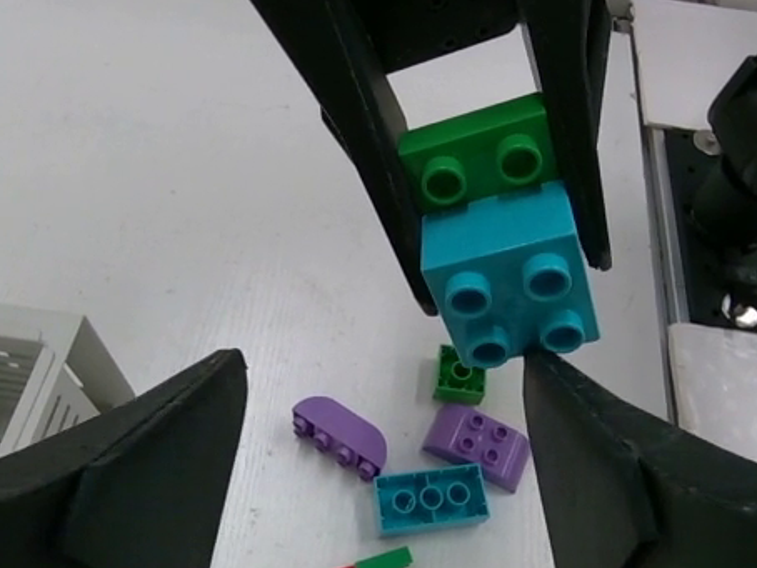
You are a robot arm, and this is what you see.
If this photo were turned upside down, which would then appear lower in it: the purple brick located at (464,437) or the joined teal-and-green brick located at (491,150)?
the joined teal-and-green brick
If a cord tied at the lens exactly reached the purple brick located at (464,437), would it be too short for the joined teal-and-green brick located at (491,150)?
no
